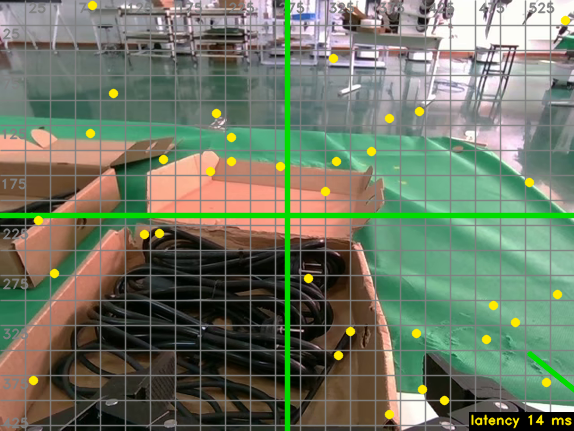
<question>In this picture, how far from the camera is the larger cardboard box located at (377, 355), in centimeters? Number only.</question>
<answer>23</answer>
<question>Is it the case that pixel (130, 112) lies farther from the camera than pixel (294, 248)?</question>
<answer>Yes.</answer>
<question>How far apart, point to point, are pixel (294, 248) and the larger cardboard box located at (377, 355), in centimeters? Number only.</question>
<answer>12</answer>
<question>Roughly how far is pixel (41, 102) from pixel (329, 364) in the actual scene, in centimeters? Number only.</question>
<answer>428</answer>
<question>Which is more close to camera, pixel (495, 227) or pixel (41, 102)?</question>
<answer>pixel (495, 227)</answer>
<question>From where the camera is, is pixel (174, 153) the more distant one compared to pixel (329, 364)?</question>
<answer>Yes.</answer>
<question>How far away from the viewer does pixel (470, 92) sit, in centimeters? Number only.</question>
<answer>364</answer>
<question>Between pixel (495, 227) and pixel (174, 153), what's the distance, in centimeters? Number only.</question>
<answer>52</answer>
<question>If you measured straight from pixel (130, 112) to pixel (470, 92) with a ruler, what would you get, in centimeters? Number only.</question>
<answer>342</answer>
